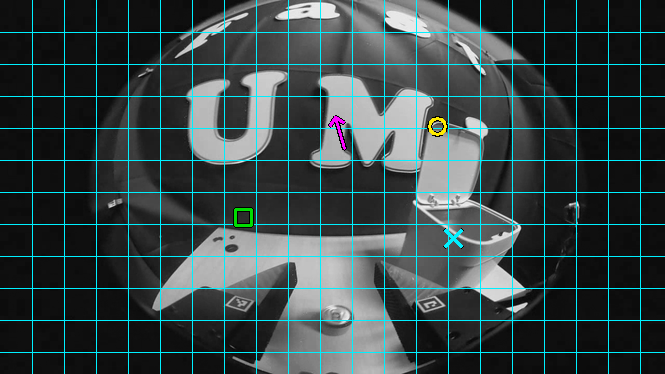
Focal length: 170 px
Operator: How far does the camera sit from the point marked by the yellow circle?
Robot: 265 millimetres
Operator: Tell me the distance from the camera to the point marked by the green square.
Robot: 540 millimetres
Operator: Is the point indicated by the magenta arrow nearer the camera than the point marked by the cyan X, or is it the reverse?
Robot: the point marked by the cyan X
